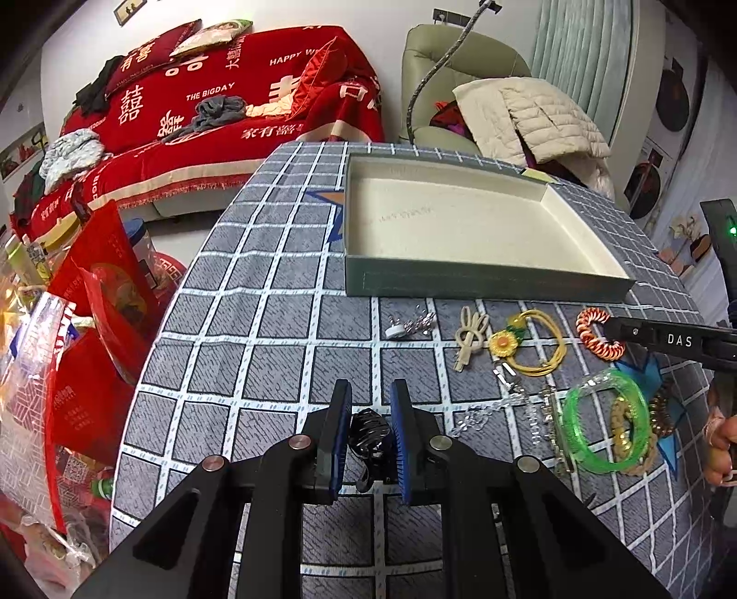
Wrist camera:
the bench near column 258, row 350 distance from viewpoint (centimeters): 16.5
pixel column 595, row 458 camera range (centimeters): 11.3
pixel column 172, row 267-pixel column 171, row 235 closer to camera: pixel column 172, row 267
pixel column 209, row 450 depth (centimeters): 12.2
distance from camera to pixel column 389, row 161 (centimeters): 31.4
